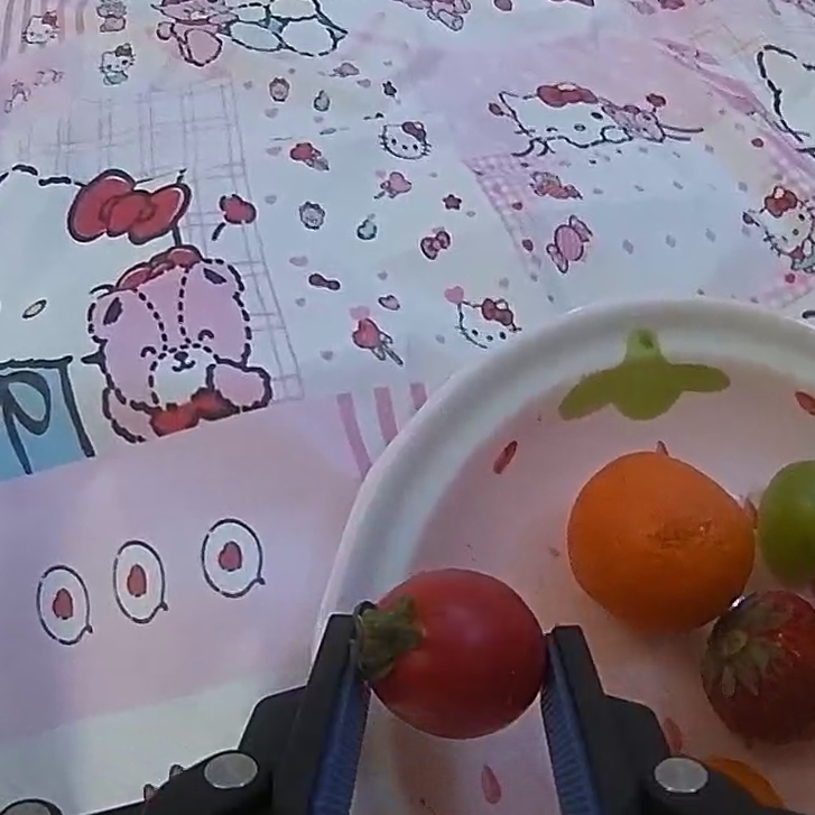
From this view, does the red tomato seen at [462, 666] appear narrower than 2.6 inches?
Yep
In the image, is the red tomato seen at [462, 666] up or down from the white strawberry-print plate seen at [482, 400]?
down
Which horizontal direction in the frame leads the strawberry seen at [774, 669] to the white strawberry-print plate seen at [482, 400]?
left
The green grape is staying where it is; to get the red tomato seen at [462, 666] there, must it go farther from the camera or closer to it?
farther
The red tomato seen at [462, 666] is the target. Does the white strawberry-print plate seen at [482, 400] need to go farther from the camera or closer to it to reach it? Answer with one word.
closer
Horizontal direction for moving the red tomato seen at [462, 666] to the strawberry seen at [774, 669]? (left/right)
right
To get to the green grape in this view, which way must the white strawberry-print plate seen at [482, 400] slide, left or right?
right
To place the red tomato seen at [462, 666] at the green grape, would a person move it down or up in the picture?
up
